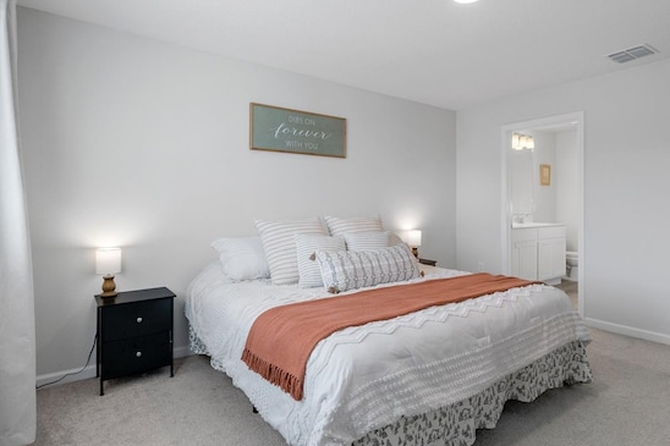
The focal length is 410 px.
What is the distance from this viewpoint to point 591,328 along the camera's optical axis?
12.3ft

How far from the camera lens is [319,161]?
12.7ft

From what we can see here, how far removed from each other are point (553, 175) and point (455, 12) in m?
4.90

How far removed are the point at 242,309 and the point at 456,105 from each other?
3.66 meters

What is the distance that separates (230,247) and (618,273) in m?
3.42

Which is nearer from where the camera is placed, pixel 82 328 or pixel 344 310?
pixel 344 310

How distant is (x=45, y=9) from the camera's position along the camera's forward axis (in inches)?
104

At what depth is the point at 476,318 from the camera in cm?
201

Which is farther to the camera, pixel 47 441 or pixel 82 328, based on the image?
pixel 82 328

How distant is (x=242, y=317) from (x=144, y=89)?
6.16ft

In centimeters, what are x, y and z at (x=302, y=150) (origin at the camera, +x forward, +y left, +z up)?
(374, 29, 67)

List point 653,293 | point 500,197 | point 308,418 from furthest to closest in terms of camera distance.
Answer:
point 500,197 → point 653,293 → point 308,418

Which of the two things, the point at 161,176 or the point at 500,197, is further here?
the point at 500,197

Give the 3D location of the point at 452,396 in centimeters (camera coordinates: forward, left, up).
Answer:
(178, -52, -77)

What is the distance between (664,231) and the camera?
129 inches

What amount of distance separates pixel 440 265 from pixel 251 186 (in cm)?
256

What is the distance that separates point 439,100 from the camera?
4.54 meters

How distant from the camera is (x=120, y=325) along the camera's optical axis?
2619 millimetres

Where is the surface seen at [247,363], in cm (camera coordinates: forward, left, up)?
(206, 43, -70)

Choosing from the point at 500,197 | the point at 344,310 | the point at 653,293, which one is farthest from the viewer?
the point at 500,197

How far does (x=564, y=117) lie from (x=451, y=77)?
1228mm

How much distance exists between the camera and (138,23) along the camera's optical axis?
2806 mm

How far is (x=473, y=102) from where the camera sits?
4597mm
